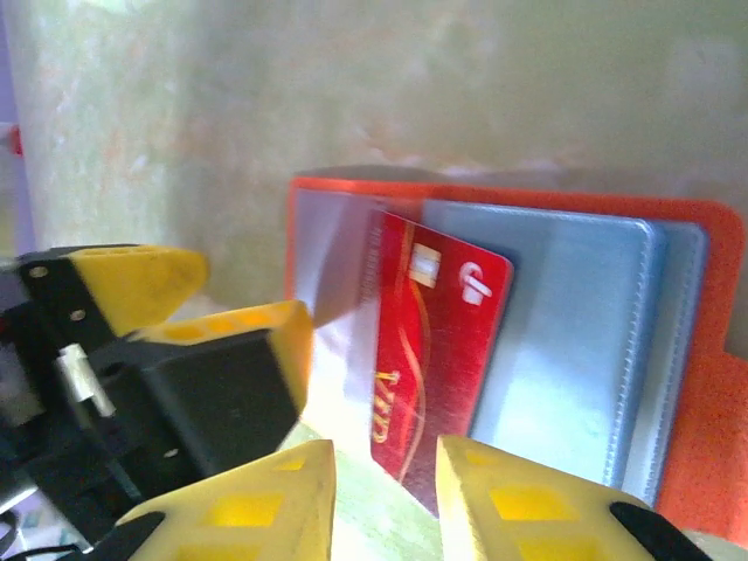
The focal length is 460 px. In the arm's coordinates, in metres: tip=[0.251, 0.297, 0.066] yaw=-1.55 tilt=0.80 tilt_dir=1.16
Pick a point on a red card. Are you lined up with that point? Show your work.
Red card: pixel (438, 338)
Going straight down, the gripper lands at: (500, 393)
Error right in the picture ≈ -0.019 m
Error up in the picture ≈ 0.014 m
Picture right, in the arm's axes = (cos(yaw), sin(yaw)) = (cos(-1.55), sin(-1.55)) = (0.021, -1.000)
Picture up, in the arm's axes = (-sin(yaw), cos(yaw)) = (1.000, 0.021)
Move = error right * picture right + error up * picture up = -0.019 * (0.021, -1.000) + 0.014 * (1.000, 0.021) = (0.014, 0.019) m
Target = tip + move = (0.251, 0.297) + (0.014, 0.019) = (0.265, 0.316) m
Distance to move = sqrt(0.014^2 + 0.019^2) = 0.024 m
Lined up (within 0.02 m)? 0.024 >= 0.02, so no
